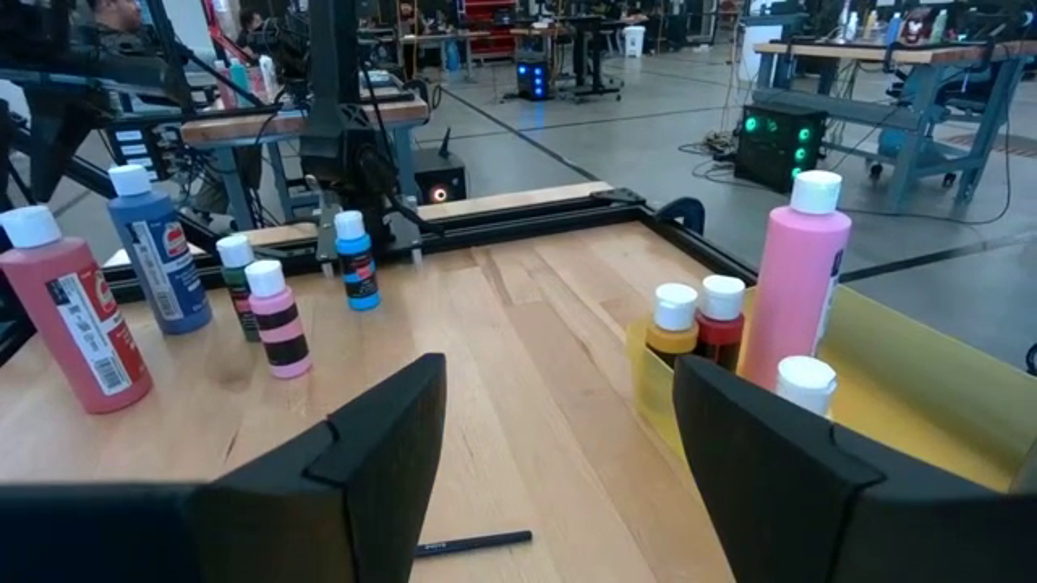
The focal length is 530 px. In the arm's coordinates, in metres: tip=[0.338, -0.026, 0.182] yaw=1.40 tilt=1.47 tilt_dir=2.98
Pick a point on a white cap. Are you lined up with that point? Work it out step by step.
White cap: pixel (29, 225)
Spot straight below the gripper: below the image
Gap right in the image ≈ -0.349 m
Gap up in the image ≈ 0.249 m
Image right, in the arm's axes = (cos(yaw), sin(yaw)) = (cos(1.40), sin(1.40)) = (0.170, 0.985)
Image up, in the arm's axes = (-sin(yaw), cos(yaw)) = (-0.985, 0.170)
Move = gap right * image right + gap up * image up = -0.349 * (0.170, 0.985) + 0.249 * (-0.985, 0.170) = (-0.305, -0.301) m
Goal = tip + move = (0.338, -0.026) + (-0.305, -0.301) = (0.033, -0.327) m
Distance to move = sqrt((-0.305)^2 + (-0.301)^2) = 0.429 m
Lined up (within 0.02 m)? 0.429 >= 0.02, so no
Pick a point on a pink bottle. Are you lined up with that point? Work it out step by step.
Pink bottle: pixel (52, 269)
Spot straight below the gripper: below the image
Gap right in the image ≈ -0.340 m
Gap up in the image ≈ 0.240 m
Image right, in the arm's axes = (cos(yaw), sin(yaw)) = (cos(1.40), sin(1.40)) = (0.170, 0.985)
Image up, in the arm's axes = (-sin(yaw), cos(yaw)) = (-0.985, 0.170)
Move = gap right * image right + gap up * image up = -0.340 * (0.170, 0.985) + 0.240 * (-0.985, 0.170) = (-0.294, -0.294) m
Goal = tip + move = (0.338, -0.026) + (-0.294, -0.294) = (0.044, -0.320) m
Distance to move = sqrt((-0.294)^2 + (-0.294)^2) = 0.416 m
Lined up (within 0.02 m)? 0.416 >= 0.02, so no
